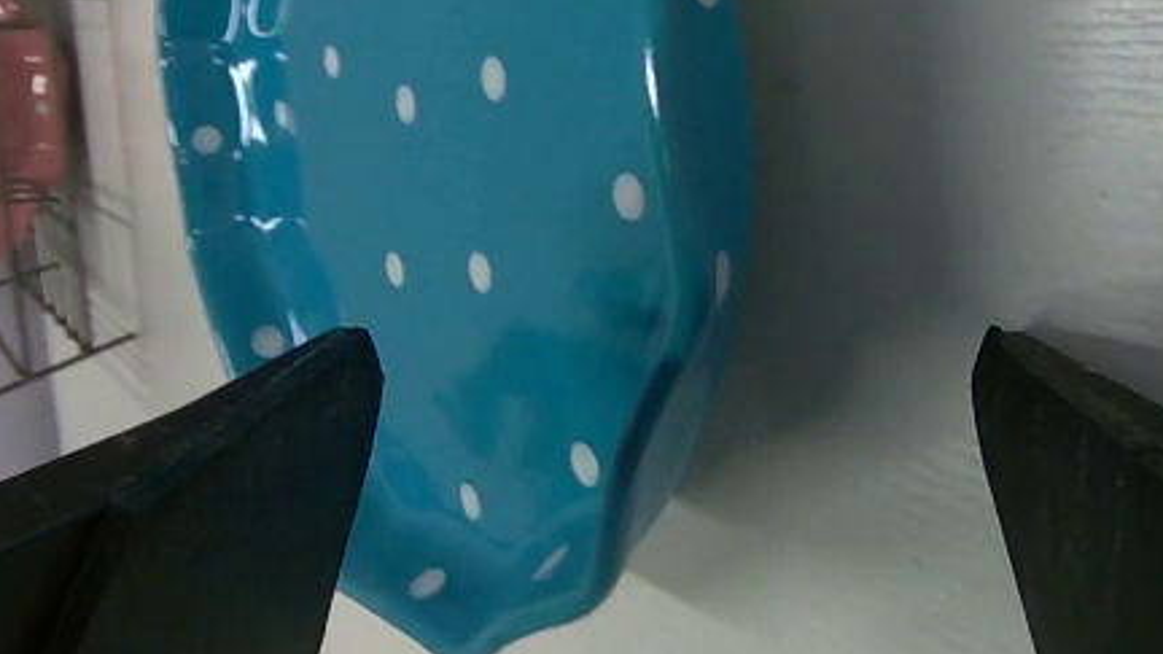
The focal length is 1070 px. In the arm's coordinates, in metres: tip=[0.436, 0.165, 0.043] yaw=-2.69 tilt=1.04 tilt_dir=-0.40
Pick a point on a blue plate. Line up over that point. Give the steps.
Blue plate: pixel (456, 65)
Spot straight below the gripper: (710, 341)
Gap right in the image ≈ -0.064 m
Gap up in the image ≈ 0.039 m
Image right, in the arm's axes = (cos(yaw), sin(yaw)) = (cos(-2.69), sin(-2.69)) = (-0.900, -0.436)
Image up, in the arm's axes = (-sin(yaw), cos(yaw)) = (0.436, -0.900)
Move = gap right × image right + gap up × image up = -0.064 × (-0.900, -0.436) + 0.039 × (0.436, -0.900) = (0.075, -0.007) m
Goal = tip + move = (0.436, 0.165) + (0.075, -0.007) = (0.511, 0.158) m
Length of the move = √(0.075² + (-0.007)²) = 0.075 m
Lined up before the move (within 0.02 m)? 0.075 ≥ 0.02, so no
